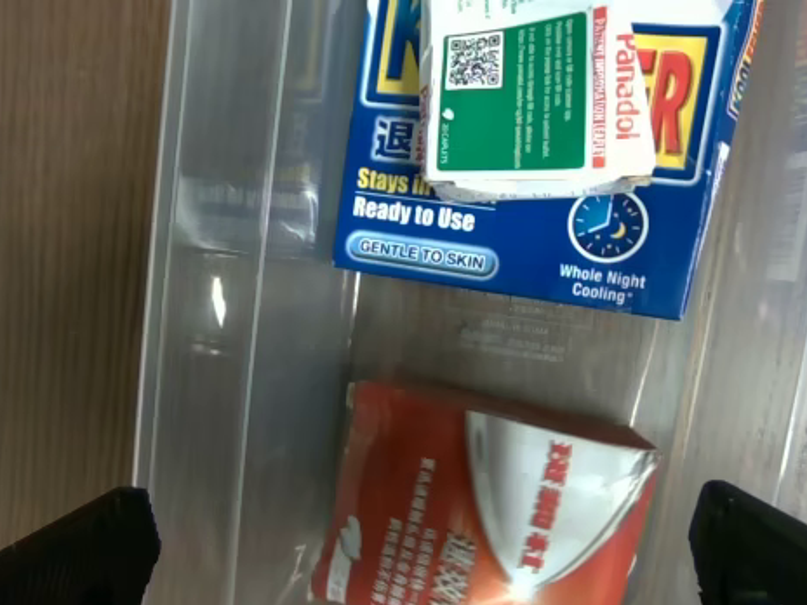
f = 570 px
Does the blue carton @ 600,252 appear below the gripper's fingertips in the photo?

no

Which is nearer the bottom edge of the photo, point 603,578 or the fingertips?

point 603,578

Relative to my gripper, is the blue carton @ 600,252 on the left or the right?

right

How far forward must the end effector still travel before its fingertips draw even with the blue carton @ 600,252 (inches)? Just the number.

3.0

